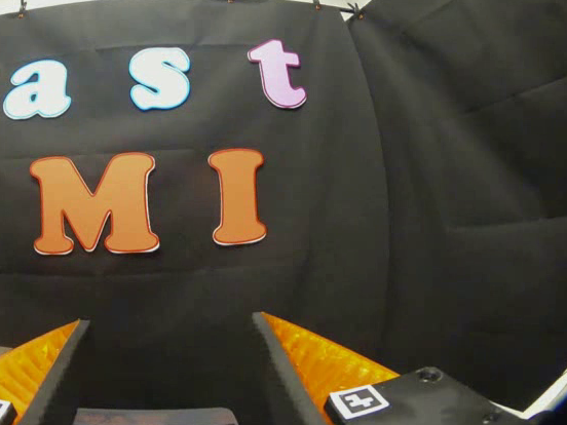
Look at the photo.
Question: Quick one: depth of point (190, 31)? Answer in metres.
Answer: 0.961

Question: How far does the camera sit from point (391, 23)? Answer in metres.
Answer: 1.062

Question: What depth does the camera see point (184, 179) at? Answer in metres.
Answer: 0.922

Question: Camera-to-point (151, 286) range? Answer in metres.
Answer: 0.881

